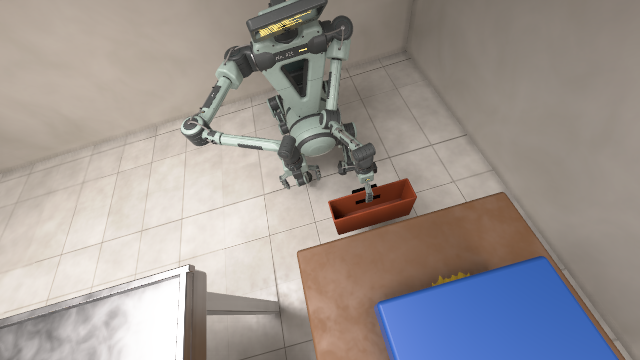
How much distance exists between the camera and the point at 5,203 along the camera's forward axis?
80.53 inches

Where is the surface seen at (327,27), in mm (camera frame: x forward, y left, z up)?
(928, -29, 586)

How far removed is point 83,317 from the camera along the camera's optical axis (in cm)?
59.8

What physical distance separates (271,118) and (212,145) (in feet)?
1.741

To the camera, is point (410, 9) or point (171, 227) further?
point (410, 9)

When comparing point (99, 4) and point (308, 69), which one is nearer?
point (308, 69)

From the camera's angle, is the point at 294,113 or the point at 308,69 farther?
the point at 294,113

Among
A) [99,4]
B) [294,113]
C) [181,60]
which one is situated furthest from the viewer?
[181,60]

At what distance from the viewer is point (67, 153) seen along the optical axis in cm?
222.9

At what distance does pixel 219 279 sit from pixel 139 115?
1.621 metres

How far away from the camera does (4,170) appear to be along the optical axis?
222.1cm

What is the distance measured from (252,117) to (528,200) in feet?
6.459

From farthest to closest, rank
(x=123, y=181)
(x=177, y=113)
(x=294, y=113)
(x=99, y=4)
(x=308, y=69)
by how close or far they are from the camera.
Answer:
(x=177, y=113) > (x=123, y=181) > (x=99, y=4) > (x=294, y=113) > (x=308, y=69)

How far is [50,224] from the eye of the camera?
1.857 metres

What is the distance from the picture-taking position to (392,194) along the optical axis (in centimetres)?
114.0

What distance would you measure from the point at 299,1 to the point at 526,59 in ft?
3.434

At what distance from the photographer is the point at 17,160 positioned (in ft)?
7.104

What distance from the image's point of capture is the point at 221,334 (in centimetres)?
130.0

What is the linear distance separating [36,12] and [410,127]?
2.377 metres

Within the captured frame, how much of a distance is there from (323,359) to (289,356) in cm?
82.7

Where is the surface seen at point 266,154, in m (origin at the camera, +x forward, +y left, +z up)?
(1.845, 0.408, 0.195)

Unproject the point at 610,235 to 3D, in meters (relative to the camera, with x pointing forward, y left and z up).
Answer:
(0.951, -1.143, -0.218)

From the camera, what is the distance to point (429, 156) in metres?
1.612
